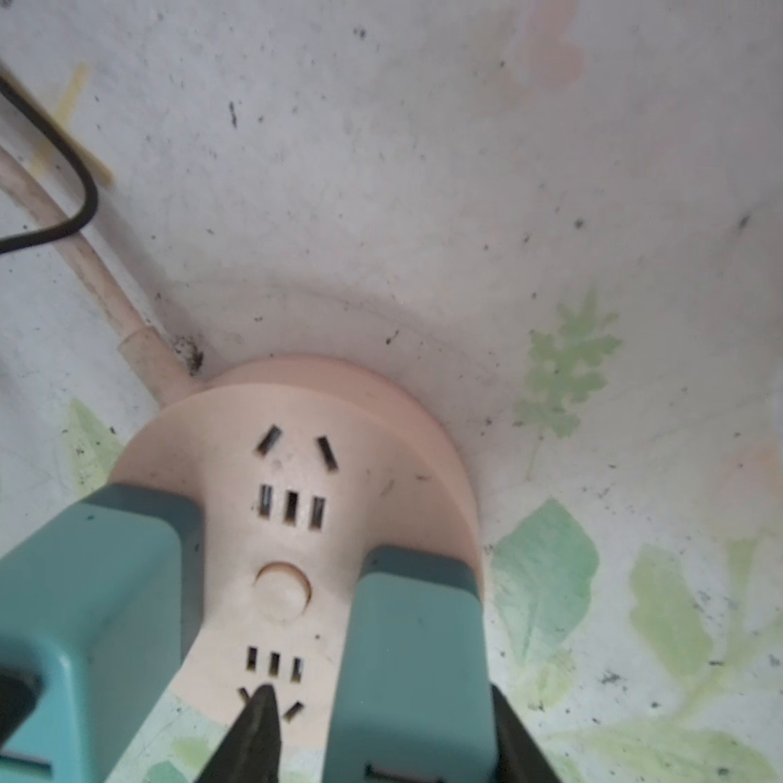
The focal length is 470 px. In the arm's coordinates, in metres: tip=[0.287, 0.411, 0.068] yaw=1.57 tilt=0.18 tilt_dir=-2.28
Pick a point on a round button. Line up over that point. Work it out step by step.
Round button: pixel (283, 590)
Spot straight below the gripper: (377, 704)
Offset right in the image: about -0.026 m
Offset up in the image: about 0.008 m
Image right, in the arm's axes = (cos(yaw), sin(yaw)) = (cos(1.57), sin(1.57)) = (0.001, 1.000)
Image up, in the arm's axes = (-sin(yaw), cos(yaw)) = (-1.000, 0.001)
Move = offset right * image right + offset up * image up = -0.026 * (0.001, 1.000) + 0.008 * (-1.000, 0.001) = (-0.008, -0.026) m
Target = tip + move = (0.287, 0.411) + (-0.008, -0.026) = (0.279, 0.385) m
Length of the move = sqrt((-0.008)^2 + (-0.026)^2) = 0.027 m
Already lined up (within 0.02 m)? 0.027 >= 0.02, so no
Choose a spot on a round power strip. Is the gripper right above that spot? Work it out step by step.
Round power strip: pixel (320, 468)
Spot straight below the gripper: (377, 704)
Offset right in the image: about -0.017 m
Offset up in the image: about 0.037 m
Image right, in the arm's axes = (cos(yaw), sin(yaw)) = (cos(1.57), sin(1.57)) = (0.001, 1.000)
Image up, in the arm's axes = (-sin(yaw), cos(yaw)) = (-1.000, 0.001)
Move = offset right * image right + offset up * image up = -0.017 * (0.001, 1.000) + 0.037 * (-1.000, 0.001) = (-0.037, -0.017) m
Target = tip + move = (0.287, 0.411) + (-0.037, -0.017) = (0.250, 0.394) m
Length of the move = sqrt((-0.037)^2 + (-0.017)^2) = 0.041 m
Lined up (within 0.02 m)? 0.041 >= 0.02, so no
